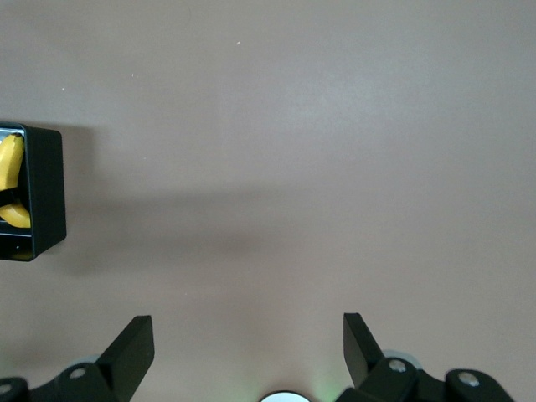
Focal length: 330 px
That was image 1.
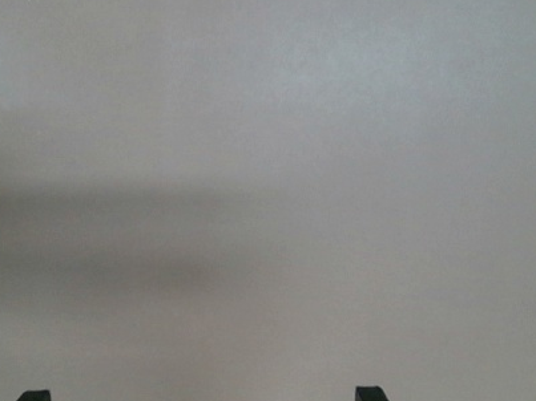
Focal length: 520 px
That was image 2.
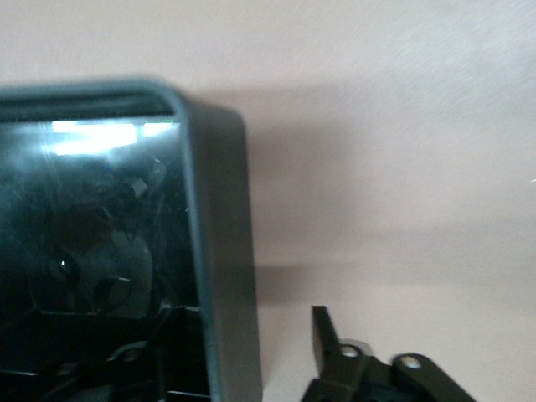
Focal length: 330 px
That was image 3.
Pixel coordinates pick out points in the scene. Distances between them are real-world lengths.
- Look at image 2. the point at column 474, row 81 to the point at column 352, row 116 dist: 14.1 centimetres.
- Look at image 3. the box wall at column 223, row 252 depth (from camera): 12.4 centimetres.
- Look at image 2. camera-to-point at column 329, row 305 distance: 64.1 centimetres.
